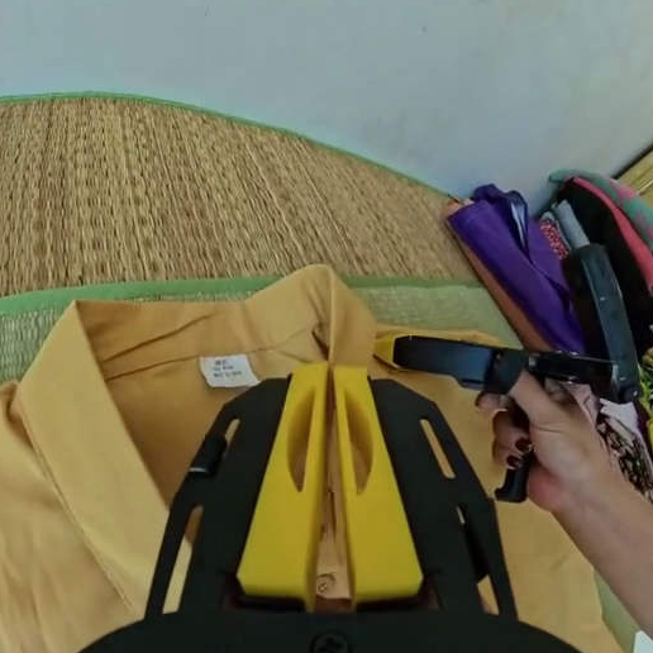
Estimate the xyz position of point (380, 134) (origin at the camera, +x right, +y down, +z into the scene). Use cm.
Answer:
(9.1, -33.6, 57.9)

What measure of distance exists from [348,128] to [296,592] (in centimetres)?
61.4

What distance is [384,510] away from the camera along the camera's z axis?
69 mm

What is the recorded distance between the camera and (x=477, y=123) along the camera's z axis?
0.638 m

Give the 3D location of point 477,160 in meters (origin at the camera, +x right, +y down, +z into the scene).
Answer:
(0.342, -0.393, 0.745)

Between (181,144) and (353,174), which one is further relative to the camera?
(353,174)

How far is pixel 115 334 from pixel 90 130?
24.3 cm

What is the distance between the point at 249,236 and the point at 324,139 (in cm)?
31.2

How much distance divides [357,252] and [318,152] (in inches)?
7.92

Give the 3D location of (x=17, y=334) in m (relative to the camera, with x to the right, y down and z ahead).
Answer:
(-0.180, -0.003, 0.163)

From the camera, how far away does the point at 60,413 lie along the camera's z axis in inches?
5.40

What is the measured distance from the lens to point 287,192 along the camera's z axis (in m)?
0.397

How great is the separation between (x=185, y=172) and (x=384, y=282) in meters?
0.241

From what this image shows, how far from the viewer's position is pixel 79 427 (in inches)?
5.38

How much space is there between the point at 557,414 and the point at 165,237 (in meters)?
0.307

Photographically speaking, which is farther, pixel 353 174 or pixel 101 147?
pixel 353 174

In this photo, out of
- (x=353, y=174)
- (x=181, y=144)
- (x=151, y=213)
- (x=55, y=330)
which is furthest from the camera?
(x=353, y=174)

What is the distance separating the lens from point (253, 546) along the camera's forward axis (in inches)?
2.44

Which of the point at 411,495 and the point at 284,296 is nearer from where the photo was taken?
the point at 411,495

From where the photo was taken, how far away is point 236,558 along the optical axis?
0.194 ft

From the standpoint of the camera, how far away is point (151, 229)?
262 mm

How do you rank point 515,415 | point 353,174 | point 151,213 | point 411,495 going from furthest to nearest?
point 353,174, point 151,213, point 515,415, point 411,495

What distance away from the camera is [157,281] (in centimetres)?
23.8
